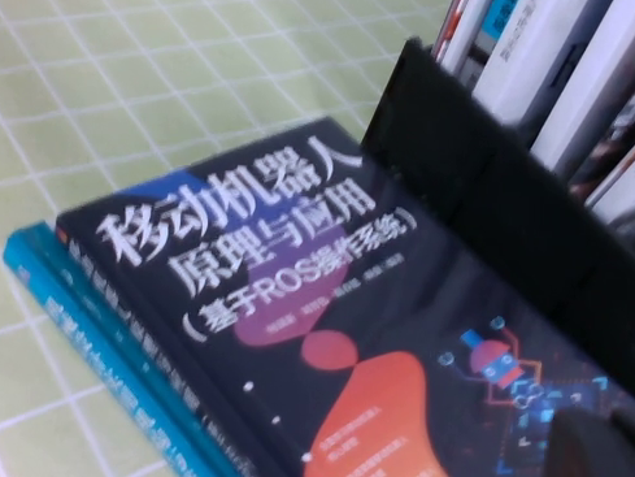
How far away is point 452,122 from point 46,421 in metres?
0.27

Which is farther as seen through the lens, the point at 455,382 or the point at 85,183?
the point at 85,183

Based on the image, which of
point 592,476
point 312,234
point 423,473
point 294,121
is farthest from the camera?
point 294,121

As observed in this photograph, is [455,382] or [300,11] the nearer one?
[455,382]

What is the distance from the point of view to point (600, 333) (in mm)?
407

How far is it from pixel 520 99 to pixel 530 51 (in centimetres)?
3.3

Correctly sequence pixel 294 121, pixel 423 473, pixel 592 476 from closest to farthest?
pixel 592 476 → pixel 423 473 → pixel 294 121

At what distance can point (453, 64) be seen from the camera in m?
0.45

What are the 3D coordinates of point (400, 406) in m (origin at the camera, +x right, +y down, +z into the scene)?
(0.035, 0.071, 0.331)

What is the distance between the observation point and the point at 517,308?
15.34 inches

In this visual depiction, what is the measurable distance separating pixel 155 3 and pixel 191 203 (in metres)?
0.30

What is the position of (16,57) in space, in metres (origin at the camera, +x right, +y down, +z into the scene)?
(-0.202, -0.121, 0.523)

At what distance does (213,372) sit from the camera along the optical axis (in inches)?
12.51

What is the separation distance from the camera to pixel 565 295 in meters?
0.42

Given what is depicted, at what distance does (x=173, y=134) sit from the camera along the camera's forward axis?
0.52m

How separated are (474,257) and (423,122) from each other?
96mm

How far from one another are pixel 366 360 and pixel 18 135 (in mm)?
266

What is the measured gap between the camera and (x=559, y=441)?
110mm

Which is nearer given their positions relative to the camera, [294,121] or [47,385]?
[47,385]

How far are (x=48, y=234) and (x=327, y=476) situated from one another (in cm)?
16.7

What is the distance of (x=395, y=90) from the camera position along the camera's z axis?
0.47m

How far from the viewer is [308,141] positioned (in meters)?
0.44

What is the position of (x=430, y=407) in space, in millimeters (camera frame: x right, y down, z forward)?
(48, 72, 335)
